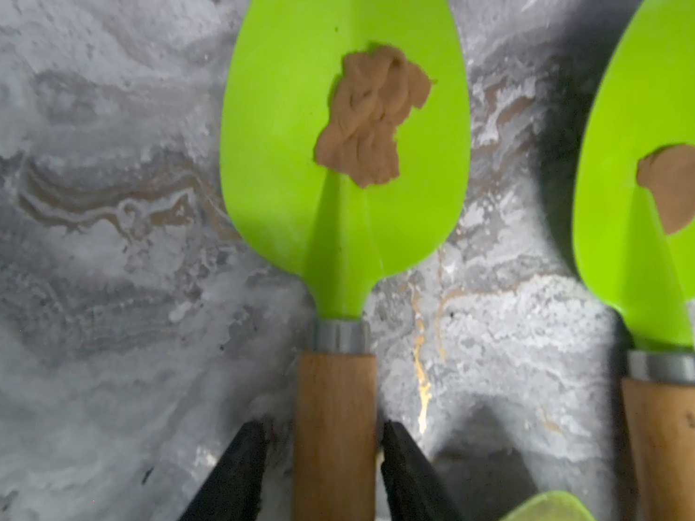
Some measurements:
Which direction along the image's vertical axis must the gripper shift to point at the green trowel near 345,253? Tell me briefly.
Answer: The answer is up.
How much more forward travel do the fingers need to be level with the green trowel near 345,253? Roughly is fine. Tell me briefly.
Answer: About 2 centimetres, forward only.
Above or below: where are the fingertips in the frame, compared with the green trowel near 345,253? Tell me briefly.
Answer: In the frame, the fingertips are below the green trowel near 345,253.
